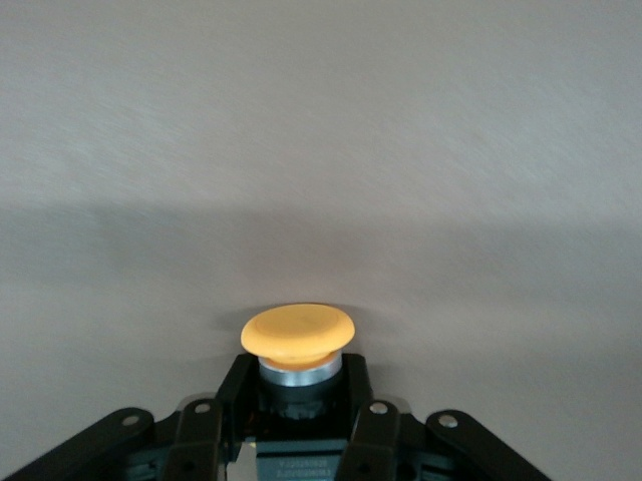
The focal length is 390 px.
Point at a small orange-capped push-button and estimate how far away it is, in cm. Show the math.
Location: (295, 336)
Edges: (241, 337), (352, 337)
Apparent size = 352 - 241 = 111 px
Real size ≈ 3.7 cm
Depth = focal length · real size / apparent size = 390 · 3.7 / 111 = 13.0 cm
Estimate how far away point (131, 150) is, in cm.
14.5
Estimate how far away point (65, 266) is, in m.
0.15
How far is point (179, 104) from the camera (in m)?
0.14
